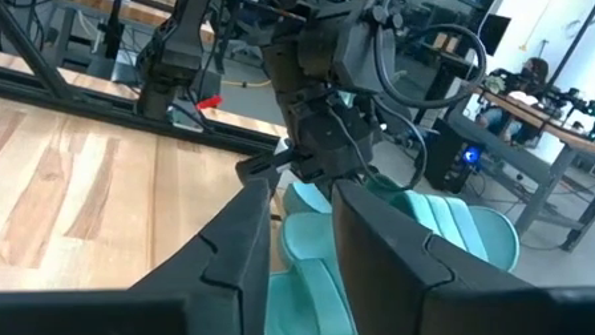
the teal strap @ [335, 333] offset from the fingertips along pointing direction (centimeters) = 13.1
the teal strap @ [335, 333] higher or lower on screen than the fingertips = lower
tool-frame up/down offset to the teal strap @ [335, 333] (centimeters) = down 18.5
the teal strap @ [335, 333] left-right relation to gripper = right
